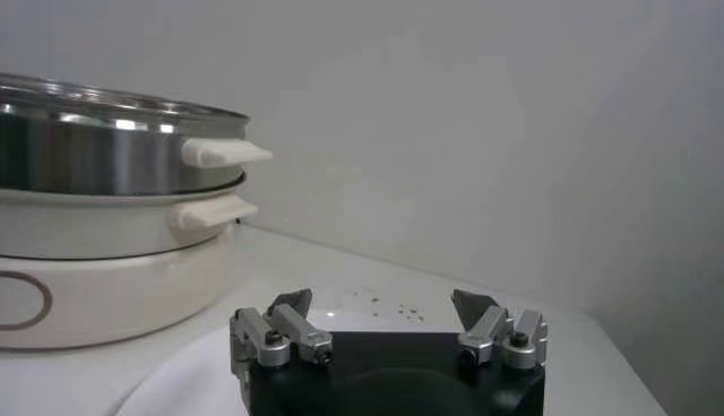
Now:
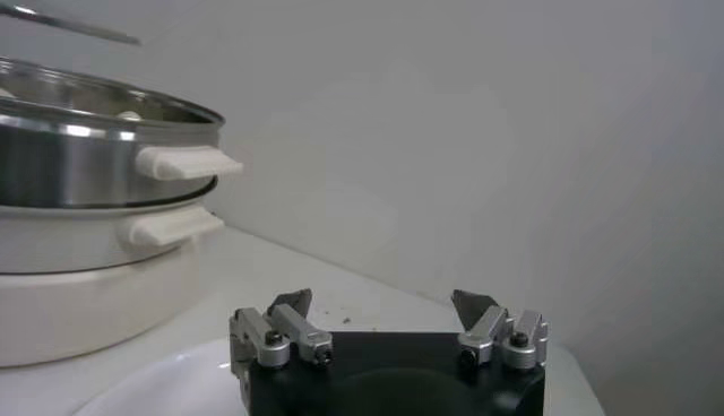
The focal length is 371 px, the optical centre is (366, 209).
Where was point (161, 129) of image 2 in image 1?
[199, 122]
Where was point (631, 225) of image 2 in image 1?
[642, 190]
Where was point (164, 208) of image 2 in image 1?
[205, 196]
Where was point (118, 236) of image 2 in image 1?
[168, 222]
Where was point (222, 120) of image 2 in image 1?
[248, 119]
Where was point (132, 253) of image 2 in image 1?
[180, 240]
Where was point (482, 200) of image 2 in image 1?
[495, 179]
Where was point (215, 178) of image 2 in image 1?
[244, 172]
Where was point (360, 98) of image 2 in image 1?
[370, 93]
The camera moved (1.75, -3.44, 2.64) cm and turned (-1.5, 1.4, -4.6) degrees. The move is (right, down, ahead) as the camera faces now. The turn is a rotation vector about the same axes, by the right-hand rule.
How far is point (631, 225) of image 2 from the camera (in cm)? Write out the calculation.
Match in image 1: (642, 190)
Lens distortion: small
With the camera's turn undone = (642, 190) rotated by (1.5, -1.4, 4.6) degrees = (629, 202)
Disparity in y = 202 - 225 = -23 px
Pixels from centre = 202 - 209 = -7 px
Depth = (focal length * move down - pixels from centre * move ahead) / disparity = (371 * (-3.44) - (-7) * 2.64) / (-23) = (-1276.24 - (-18.48)) / (-23) = -1257.76 / (-23) = 54.7 cm
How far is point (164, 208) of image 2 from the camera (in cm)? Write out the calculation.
Match in image 1: (205, 196)
Lens distortion: small
With the camera's turn undone = (205, 196) rotated by (1.5, -1.4, 4.6) degrees = (196, 173)
Disparity in y = 173 - 208 = -35 px
Pixels from centre = 173 - 209 = -36 px
Depth = (focal length * move down - pixels from centre * move ahead) / disparity = (371 * (-3.44) - (-36) * 2.64) / (-35) = (-1276.24 - (-95.04)) / (-35) = -1181.2 / (-35) = 33.7 cm
